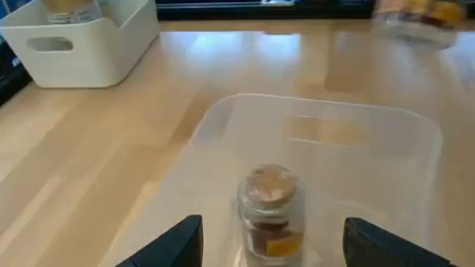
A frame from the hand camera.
Operator: Would a robot that picked up the jar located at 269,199 and carried it to the translucent white tray located at 359,151 need to move it farther from the camera or closer to the camera?
Robot: Farther.
Operator: Up or down in the image: which way must the translucent white tray located at 359,151 move to reach the jar?
Robot: Down.
Operator: width of the jar more than 0.9in? Return a boolean.
Robot: True
Operator: Judging by the photo, is the jar more to the left or more to the right than the translucent white tray located at 359,151?
Robot: Left.
